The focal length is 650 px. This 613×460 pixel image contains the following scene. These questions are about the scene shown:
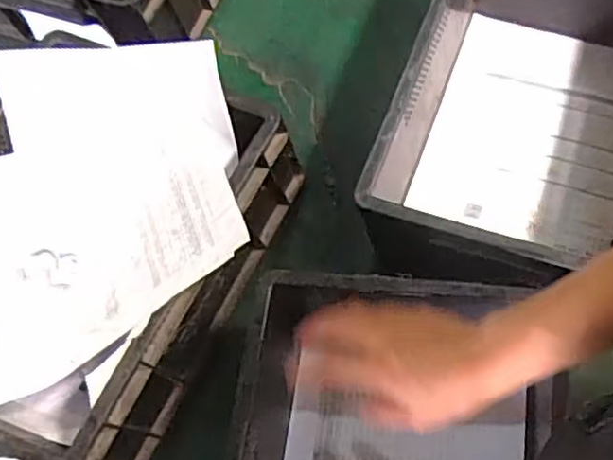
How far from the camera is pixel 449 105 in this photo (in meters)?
0.683

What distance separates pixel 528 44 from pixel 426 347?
0.448 m

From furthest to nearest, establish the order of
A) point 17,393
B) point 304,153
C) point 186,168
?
point 304,153
point 186,168
point 17,393

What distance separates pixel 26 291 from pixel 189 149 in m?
0.175

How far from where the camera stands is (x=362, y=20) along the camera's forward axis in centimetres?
78.5

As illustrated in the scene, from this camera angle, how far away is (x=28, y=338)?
565 millimetres

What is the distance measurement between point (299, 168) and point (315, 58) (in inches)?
7.17

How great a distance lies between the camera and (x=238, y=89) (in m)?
0.770

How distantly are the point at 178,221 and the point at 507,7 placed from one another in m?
0.431

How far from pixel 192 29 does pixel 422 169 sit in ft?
1.027

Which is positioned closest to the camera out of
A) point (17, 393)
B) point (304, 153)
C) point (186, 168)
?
point (17, 393)

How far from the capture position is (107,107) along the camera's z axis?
643mm

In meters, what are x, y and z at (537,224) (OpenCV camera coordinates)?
(0.231, -0.006, 0.615)

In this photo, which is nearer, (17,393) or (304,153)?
(17,393)

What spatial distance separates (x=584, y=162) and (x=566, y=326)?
32.5 cm

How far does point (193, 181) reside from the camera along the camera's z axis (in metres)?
0.599

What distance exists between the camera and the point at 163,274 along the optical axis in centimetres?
55.3

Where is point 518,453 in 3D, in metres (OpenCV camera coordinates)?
(0.184, 0.195, 0.525)

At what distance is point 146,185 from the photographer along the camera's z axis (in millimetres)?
620

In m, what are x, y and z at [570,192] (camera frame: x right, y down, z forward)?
(0.269, -0.039, 0.621)

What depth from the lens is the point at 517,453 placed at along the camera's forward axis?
525mm

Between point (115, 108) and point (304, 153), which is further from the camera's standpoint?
point (304, 153)

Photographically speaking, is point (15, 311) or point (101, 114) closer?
point (15, 311)
